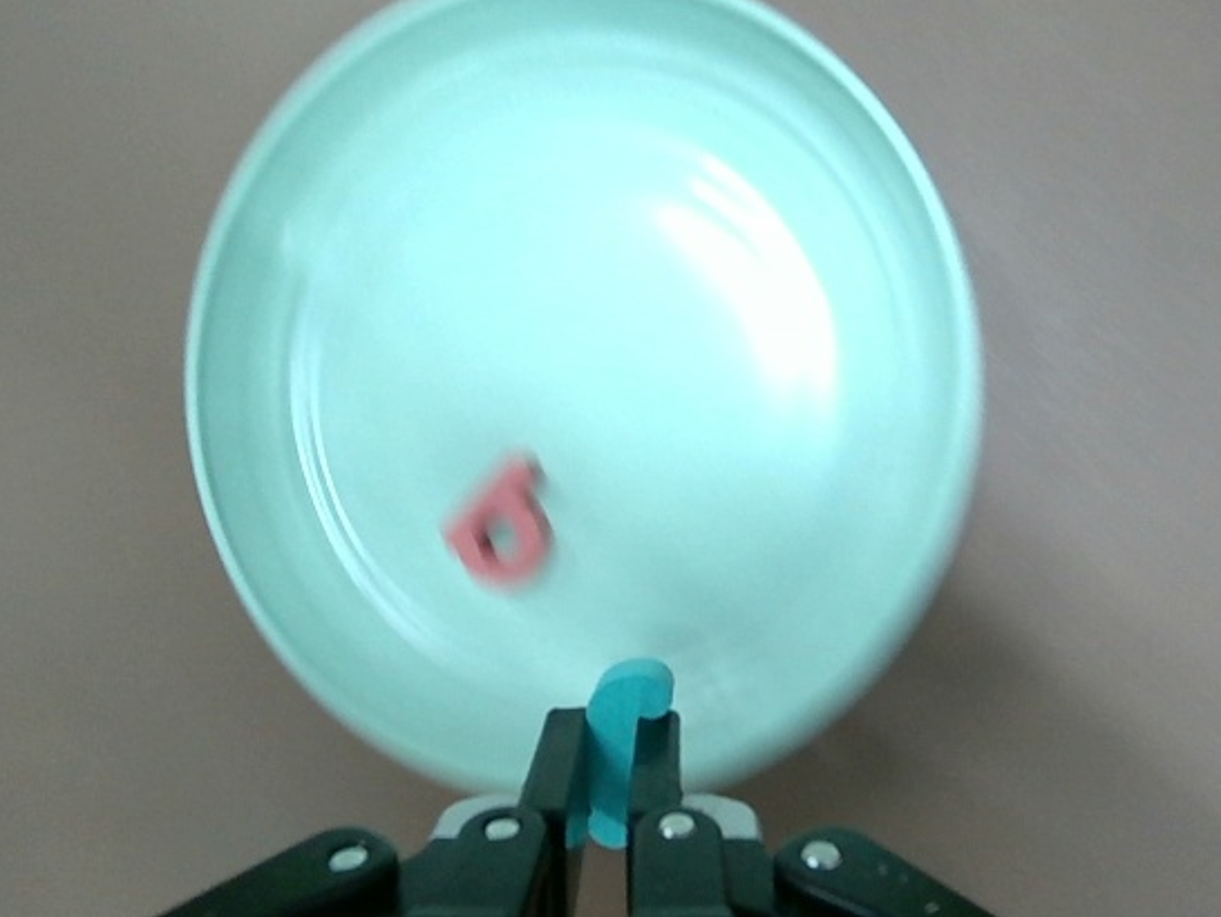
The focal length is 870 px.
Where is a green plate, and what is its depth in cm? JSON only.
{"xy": [837, 155], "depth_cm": 19.4}
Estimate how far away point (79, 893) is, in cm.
26.6
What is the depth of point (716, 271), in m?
0.208
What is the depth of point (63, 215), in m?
0.265
